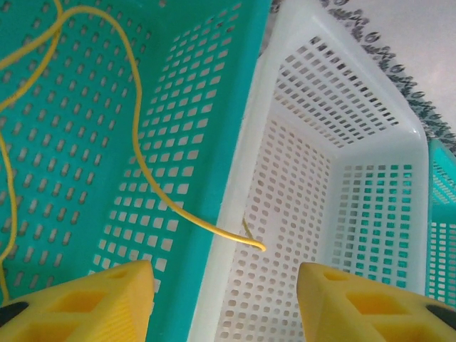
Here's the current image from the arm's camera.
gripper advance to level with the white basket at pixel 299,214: 21 cm.
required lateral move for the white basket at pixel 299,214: Right.
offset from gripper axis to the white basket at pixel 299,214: Right by 9 cm / down by 12 cm.
